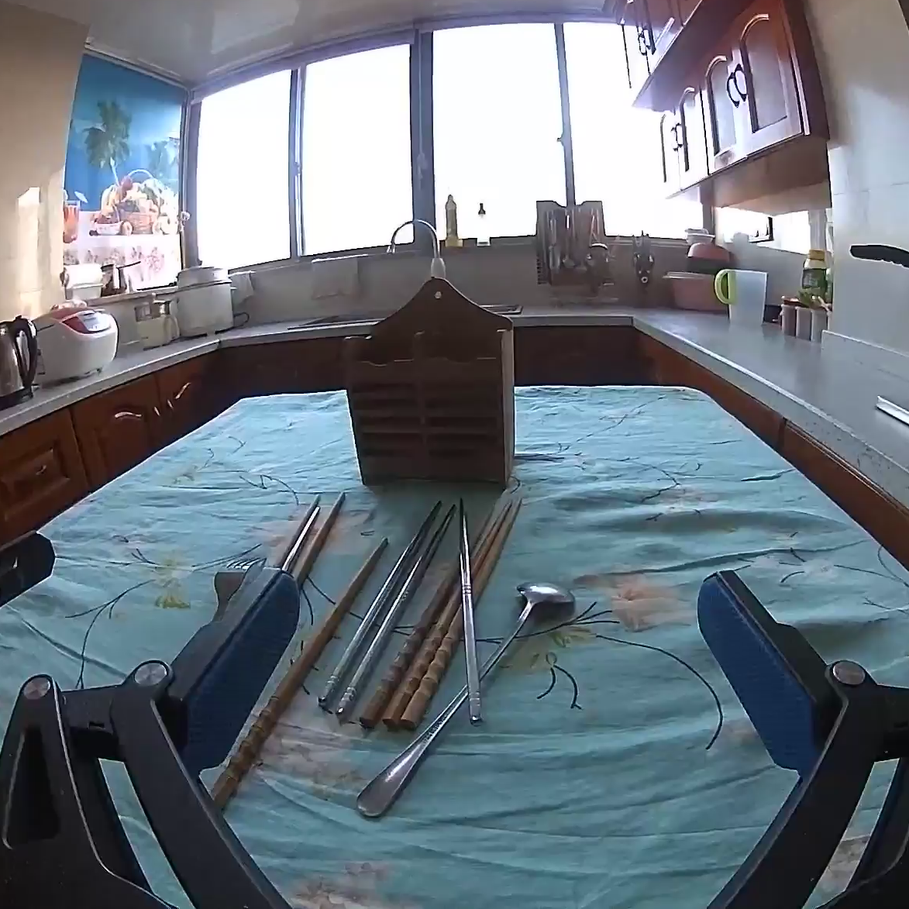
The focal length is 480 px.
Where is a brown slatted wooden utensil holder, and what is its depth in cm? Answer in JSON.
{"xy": [428, 382], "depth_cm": 40.2}
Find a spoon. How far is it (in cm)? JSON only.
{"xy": [385, 788], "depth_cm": 14.9}
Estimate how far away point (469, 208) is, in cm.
187.4
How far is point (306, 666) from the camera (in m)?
0.21
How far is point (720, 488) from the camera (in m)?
0.39
